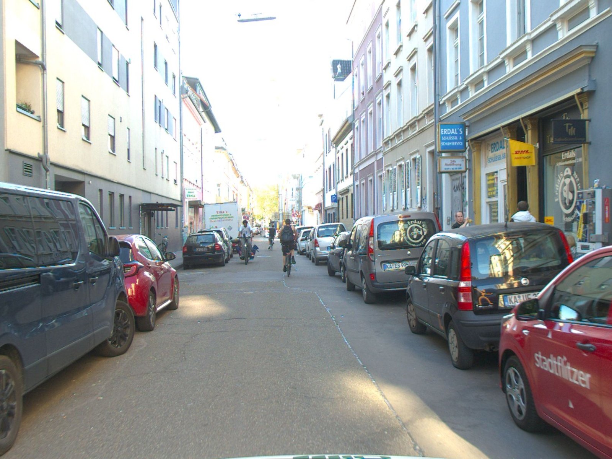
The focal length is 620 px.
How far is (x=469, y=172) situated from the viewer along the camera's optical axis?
17295mm

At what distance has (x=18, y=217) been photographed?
16.1 ft

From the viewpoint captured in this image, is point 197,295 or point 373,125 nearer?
point 197,295

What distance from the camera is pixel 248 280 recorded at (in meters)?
17.9

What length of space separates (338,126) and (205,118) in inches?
684

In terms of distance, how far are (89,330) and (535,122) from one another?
10.3 metres

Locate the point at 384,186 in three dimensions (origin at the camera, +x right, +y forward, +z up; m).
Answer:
(3.82, 29.92, 2.00)

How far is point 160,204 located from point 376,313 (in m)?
22.2

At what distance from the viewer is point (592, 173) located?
10.7m

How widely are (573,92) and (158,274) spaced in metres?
7.80

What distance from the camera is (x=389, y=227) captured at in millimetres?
12406

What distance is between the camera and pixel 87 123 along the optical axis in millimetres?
21242

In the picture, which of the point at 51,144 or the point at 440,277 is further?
the point at 51,144

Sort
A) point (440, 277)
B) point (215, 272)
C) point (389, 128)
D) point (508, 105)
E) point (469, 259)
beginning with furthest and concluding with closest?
point (389, 128) → point (215, 272) → point (508, 105) → point (440, 277) → point (469, 259)

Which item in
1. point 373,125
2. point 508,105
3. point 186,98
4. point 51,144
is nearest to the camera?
point 508,105

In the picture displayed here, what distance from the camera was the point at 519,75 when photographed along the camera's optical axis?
13779mm

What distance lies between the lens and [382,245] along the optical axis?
12.4 meters

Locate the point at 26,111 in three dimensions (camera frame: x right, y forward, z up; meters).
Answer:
(-7.38, 16.30, 2.96)

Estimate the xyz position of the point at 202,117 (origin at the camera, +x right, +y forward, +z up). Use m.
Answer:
(-9.17, 54.56, 9.46)

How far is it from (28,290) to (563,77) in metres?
10.2

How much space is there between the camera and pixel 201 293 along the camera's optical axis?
49.3ft

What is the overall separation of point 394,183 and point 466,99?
35.3 ft

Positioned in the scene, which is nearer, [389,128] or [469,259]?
[469,259]
